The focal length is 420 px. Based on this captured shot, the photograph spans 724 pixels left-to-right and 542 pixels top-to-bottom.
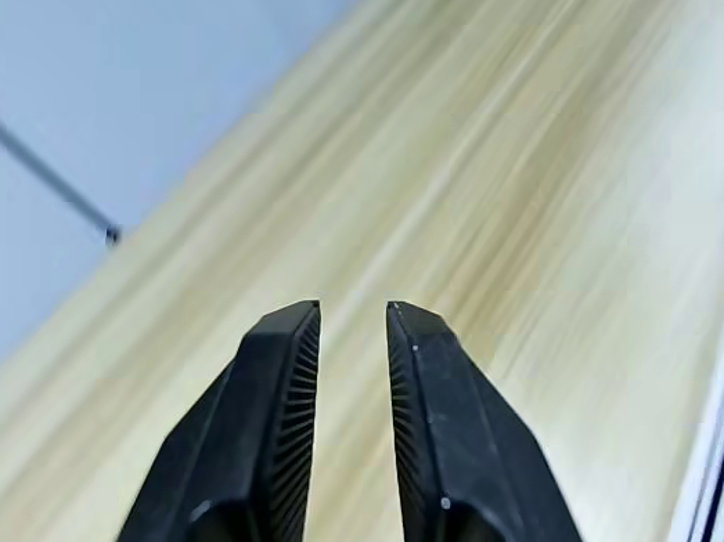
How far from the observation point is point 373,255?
1.203ft

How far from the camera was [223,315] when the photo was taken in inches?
16.48

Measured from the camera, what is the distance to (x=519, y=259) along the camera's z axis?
0.955 ft

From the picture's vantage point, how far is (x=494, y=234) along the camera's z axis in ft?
1.03

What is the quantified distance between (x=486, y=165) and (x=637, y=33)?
0.571ft

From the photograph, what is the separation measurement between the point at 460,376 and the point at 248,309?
364 millimetres

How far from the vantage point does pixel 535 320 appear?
0.26 m

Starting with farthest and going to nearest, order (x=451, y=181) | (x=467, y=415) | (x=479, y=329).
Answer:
(x=451, y=181) → (x=479, y=329) → (x=467, y=415)

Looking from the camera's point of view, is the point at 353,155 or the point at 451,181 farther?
the point at 353,155

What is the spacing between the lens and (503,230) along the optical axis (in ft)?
1.03

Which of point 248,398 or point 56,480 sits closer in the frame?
point 248,398

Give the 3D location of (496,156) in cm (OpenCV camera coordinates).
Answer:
(11.6, -9.8, 36.7)

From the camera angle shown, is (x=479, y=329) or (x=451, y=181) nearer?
(x=479, y=329)

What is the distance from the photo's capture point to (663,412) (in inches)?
7.66

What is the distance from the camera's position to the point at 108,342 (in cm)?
50.0

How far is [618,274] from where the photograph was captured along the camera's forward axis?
0.815 feet

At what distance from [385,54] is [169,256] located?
408mm

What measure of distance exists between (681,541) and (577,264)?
0.503 ft

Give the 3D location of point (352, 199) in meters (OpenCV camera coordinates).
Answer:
(-0.010, -0.073, 0.433)

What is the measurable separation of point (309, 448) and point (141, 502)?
0.03 m

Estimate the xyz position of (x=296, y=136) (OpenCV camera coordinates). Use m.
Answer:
(-0.090, -0.187, 0.593)

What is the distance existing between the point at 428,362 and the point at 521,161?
324 mm

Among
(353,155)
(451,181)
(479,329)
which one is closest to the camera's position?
(479,329)
